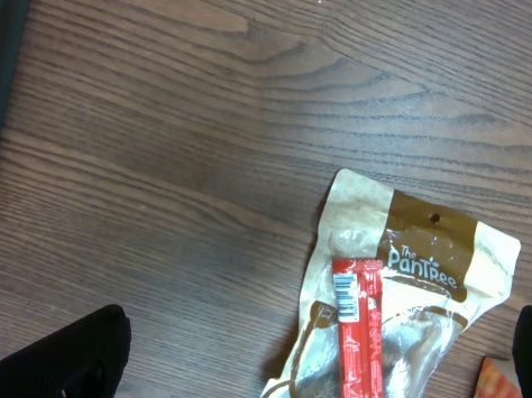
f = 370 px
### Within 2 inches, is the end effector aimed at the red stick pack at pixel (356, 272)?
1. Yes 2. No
2.

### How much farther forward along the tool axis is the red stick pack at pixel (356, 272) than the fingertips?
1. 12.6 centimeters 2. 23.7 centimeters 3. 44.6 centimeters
1.

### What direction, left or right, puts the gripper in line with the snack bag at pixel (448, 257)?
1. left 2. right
2.

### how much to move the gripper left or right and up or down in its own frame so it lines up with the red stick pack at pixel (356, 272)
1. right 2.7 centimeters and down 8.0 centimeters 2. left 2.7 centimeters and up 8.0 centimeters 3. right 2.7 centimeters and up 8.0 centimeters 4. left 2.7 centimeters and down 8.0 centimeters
1.

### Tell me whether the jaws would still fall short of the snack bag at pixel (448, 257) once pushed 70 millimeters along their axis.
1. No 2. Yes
2.

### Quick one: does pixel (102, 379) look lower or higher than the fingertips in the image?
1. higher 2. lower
2.

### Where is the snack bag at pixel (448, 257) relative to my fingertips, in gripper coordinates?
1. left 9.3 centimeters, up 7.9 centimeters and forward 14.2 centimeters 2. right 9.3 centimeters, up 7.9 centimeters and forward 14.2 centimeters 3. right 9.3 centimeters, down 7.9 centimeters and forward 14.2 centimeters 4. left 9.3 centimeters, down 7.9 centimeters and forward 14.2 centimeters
3.

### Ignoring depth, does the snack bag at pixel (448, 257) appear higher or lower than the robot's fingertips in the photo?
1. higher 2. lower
1.

